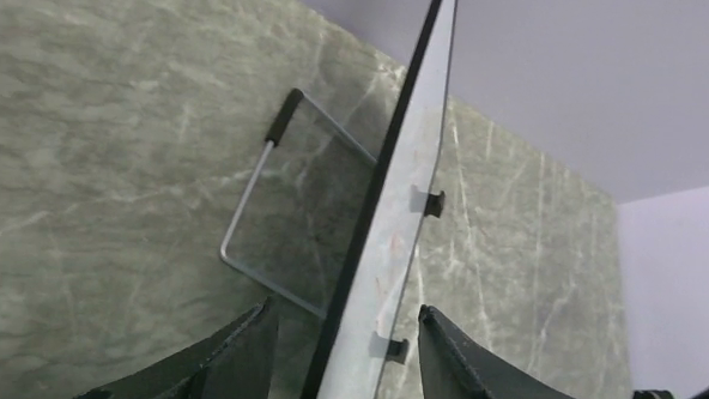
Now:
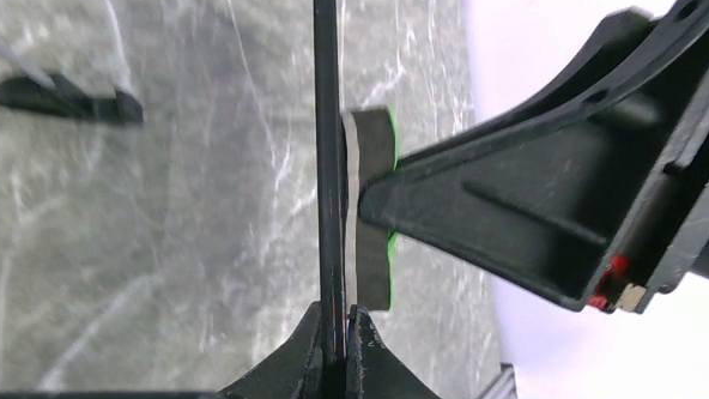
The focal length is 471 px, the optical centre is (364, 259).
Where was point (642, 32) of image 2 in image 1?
moved
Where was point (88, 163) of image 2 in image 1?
[399, 384]
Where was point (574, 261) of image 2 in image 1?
out of view
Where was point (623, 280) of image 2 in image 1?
out of view
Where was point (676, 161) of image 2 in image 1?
out of view
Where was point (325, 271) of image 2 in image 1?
moved
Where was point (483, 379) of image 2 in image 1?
out of view
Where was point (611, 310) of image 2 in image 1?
out of view
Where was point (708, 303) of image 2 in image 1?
out of view
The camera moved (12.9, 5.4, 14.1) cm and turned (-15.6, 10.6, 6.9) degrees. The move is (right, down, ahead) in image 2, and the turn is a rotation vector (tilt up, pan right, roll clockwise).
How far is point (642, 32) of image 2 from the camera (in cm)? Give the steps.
Same point in image 1: it moved, so can't triangulate
Depth by eye ≈ 16.9 cm
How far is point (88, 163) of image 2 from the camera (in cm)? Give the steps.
Same point in image 1: (399, 384)
Lens distortion: small
Without the rotation = (399, 384) rotated by (15.6, -10.6, -6.9) degrees = (318, 253)
Disparity in x = 318 - 88 = 230 px
Pixels from centre = 318 - 364 = -46 px
Depth = (focal length · move right - pixels from centre · move ahead) / disparity = (471 · 12.9 - (-46) · 14.1) / 230 = (6075.9 - (-648.6)) / 230 = 6724.5 / 230 = 29.2 cm
